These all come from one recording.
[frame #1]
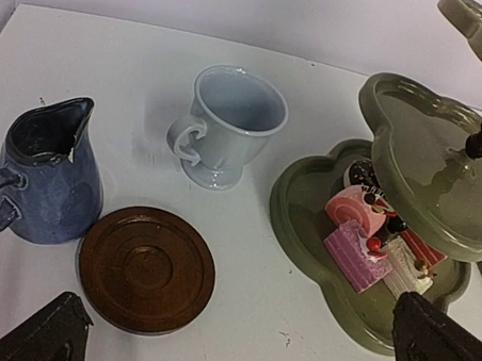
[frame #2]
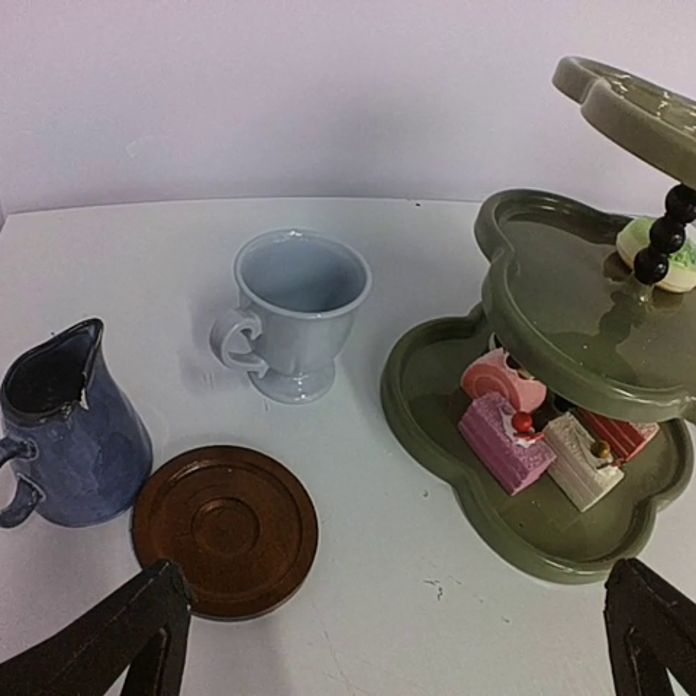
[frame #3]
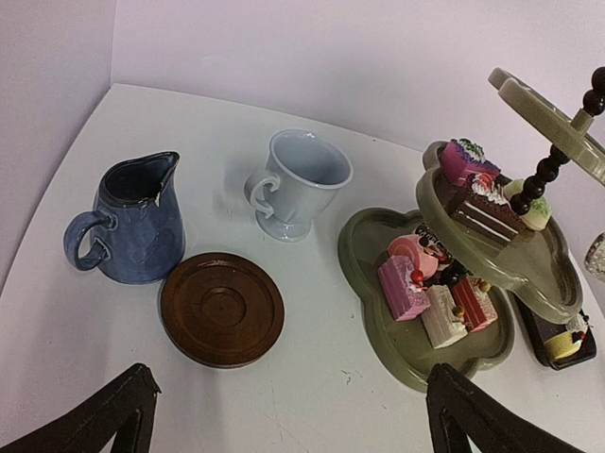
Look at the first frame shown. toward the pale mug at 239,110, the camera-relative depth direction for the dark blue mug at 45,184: farther
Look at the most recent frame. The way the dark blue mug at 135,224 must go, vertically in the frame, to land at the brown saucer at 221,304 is down.
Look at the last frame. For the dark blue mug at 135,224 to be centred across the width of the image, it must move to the right.
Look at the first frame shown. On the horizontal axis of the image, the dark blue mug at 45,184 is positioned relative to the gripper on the left.
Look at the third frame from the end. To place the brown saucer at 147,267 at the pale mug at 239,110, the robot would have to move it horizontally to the right in the image.
